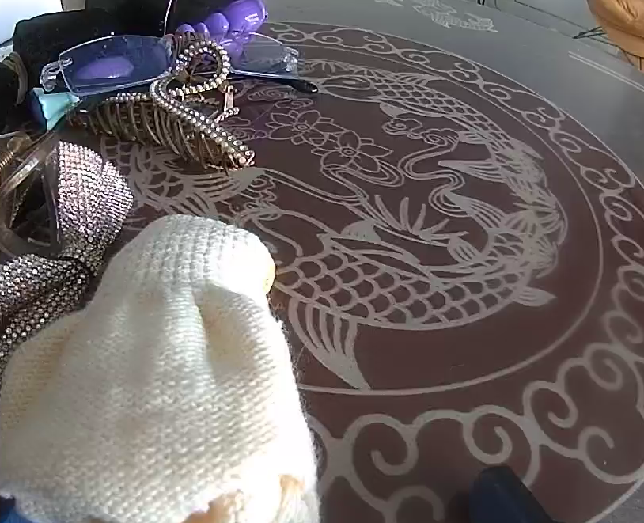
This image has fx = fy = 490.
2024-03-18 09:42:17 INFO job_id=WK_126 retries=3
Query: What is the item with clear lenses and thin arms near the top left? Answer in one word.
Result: Glasses
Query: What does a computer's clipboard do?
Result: It temporarily holds copied or cut content so that it can be pasted somewhere else.
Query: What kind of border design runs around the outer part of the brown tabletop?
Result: It has a border of pale, curling scrolls.
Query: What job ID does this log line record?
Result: The job ID in the log line is WK_126.
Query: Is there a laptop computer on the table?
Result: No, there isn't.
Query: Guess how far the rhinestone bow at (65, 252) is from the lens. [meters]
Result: I'd estimate 0.127 metres.
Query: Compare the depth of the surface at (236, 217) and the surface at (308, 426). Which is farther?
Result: the surface at (236, 217)
